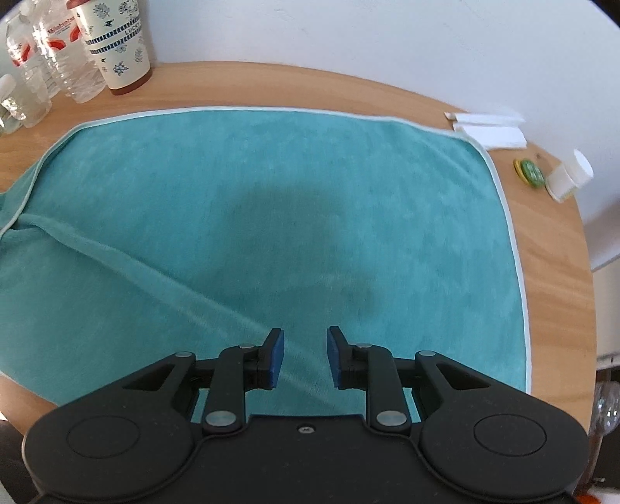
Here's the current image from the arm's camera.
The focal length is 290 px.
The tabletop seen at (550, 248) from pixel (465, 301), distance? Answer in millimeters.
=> The straight-line distance between the tabletop seen at (550, 248) and pixel (465, 301) is 154 mm.
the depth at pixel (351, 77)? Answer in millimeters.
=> Along the camera's viewing axis, pixel (351, 77) is 293 mm out.
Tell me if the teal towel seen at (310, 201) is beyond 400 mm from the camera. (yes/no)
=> no
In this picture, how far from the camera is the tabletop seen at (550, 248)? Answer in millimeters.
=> The camera is separated from the tabletop seen at (550, 248) by 240 mm.
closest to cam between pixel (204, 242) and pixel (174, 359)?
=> Of pixel (204, 242) and pixel (174, 359), the shallower in depth is pixel (174, 359).
